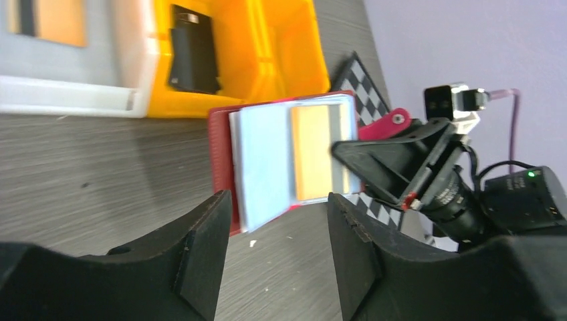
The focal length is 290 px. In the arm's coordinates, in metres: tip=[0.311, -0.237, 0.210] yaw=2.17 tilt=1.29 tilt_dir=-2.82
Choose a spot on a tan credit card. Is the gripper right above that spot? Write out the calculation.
Tan credit card: pixel (44, 19)
Going straight down, the gripper lands at: (146, 223)
Gap right in the picture ≈ -0.115 m
Gap up in the picture ≈ 0.172 m
Picture right, in the arm's axes = (cos(yaw), sin(yaw)) = (cos(2.17), sin(2.17)) = (-0.564, 0.826)
Picture up, in the arm's axes = (-sin(yaw), cos(yaw)) = (-0.826, -0.564)
Move = gap right × picture right + gap up × picture up = -0.115 × (-0.564, 0.826) + 0.172 × (-0.826, -0.564) = (-0.077, -0.192) m
New position = tip + move = (0.311, -0.237) + (-0.077, -0.192) = (0.234, -0.429) m
Distance to move = √((-0.077)² + (-0.192)²) = 0.207 m
Lined up (within 0.02 m)? 0.207 ≥ 0.02, so no
